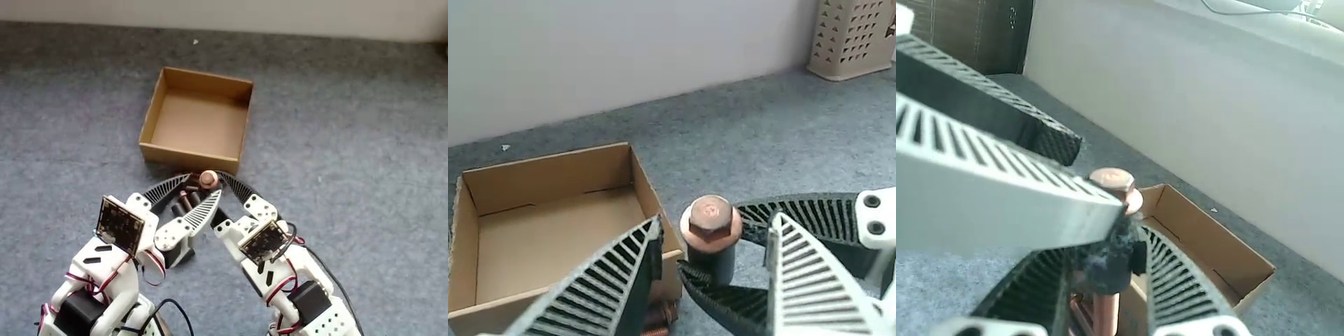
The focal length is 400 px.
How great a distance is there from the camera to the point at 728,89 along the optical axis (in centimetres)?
61.6

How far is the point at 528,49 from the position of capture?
0.460m

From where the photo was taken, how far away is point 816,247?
0.099 meters

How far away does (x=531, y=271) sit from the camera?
0.323m

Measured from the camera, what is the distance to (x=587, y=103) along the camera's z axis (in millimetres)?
533

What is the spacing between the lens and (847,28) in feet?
2.031

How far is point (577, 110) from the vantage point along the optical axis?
53.1 centimetres

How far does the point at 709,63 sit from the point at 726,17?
0.068 meters

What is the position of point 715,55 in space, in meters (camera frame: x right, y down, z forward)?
(0.065, -0.170, 0.598)

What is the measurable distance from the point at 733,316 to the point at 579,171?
289mm

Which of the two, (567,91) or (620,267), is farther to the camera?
(567,91)

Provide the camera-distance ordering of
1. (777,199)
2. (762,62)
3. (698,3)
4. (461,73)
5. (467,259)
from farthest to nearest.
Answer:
(762,62)
(698,3)
(461,73)
(467,259)
(777,199)

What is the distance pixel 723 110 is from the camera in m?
0.560

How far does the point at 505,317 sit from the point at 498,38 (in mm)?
312

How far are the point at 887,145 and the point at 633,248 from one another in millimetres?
478

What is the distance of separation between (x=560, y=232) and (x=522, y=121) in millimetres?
203

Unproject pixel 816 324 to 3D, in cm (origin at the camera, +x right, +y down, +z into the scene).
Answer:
(2.9, 3.1, 8.0)

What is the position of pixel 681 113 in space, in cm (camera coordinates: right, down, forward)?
(1.2, -7.5, 54.6)

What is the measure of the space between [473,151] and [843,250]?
0.430 metres

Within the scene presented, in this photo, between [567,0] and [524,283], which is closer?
[524,283]

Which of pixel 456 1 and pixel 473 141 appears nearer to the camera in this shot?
pixel 456 1

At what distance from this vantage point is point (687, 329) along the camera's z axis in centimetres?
28.8

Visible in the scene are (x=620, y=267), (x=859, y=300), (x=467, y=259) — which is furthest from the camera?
(x=467, y=259)
